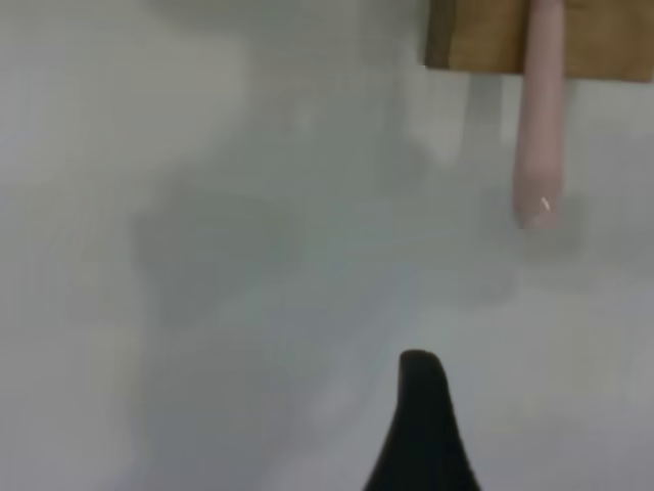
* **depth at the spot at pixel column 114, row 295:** 8.9 inches
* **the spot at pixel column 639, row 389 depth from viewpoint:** 9.8 inches
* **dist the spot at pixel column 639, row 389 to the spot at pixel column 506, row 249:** 3.2 inches
